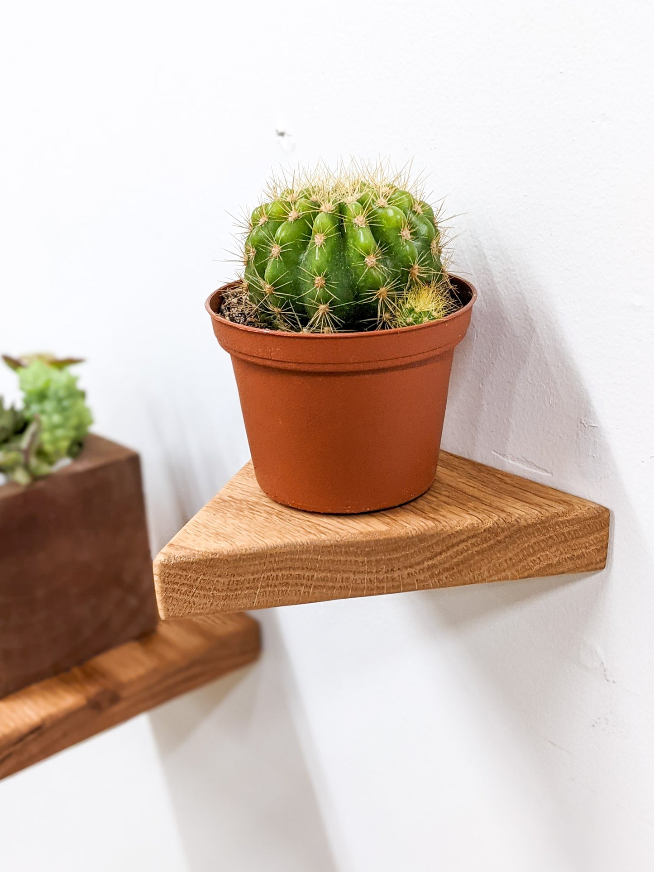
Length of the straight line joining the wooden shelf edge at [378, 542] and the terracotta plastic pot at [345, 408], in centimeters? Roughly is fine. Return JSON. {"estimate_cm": 4}
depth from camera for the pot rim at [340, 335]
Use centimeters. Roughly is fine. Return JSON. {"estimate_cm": 32}
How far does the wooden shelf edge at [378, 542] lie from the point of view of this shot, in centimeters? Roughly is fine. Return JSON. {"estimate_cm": 34}
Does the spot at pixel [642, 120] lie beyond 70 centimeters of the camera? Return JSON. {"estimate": false}
